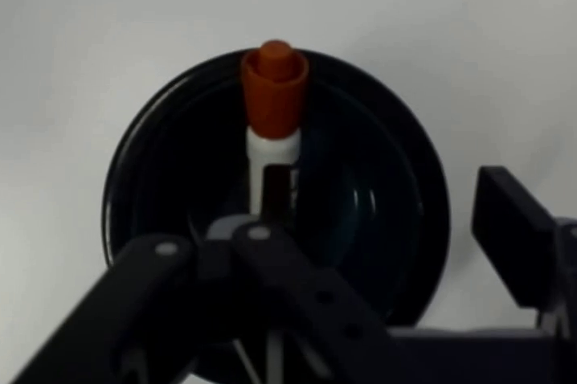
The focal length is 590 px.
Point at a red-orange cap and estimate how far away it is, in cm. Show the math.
Position in the image: (276, 67)
Edges: (275, 40), (275, 138)
Size in pixels = 138 - 40 = 98 px
Physical size ≈ 2.9 cm
Distance from the camera = focal length × physical size / size in pixels = 590 × 2.9 / 98 = 17.5 cm
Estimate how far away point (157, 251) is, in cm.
11.4
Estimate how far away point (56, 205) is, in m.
0.263
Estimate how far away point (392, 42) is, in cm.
27.6
